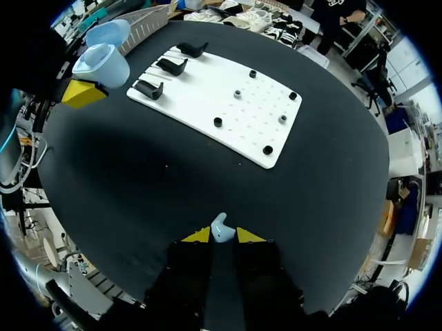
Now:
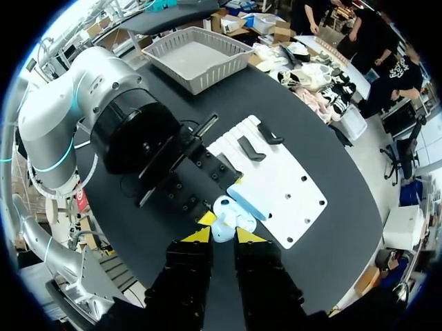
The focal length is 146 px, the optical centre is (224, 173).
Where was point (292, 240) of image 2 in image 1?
[272, 149]
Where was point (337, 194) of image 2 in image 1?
[310, 91]
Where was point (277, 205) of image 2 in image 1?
[227, 108]
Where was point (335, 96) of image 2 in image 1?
[280, 31]
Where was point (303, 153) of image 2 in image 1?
[243, 57]
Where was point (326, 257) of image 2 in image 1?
[337, 172]
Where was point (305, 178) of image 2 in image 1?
[254, 73]
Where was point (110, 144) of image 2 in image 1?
moved
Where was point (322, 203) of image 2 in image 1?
[294, 96]
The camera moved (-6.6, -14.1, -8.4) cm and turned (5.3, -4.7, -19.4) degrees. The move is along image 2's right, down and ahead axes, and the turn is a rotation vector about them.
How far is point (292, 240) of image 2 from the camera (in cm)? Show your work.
Same point in image 1: (272, 149)
Lens distortion: too large to triangulate
Estimated depth ≈ 27.6 cm
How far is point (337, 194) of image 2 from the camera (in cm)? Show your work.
Same point in image 1: (310, 91)
Lens distortion: too large to triangulate
Estimated depth ≈ 31.0 cm
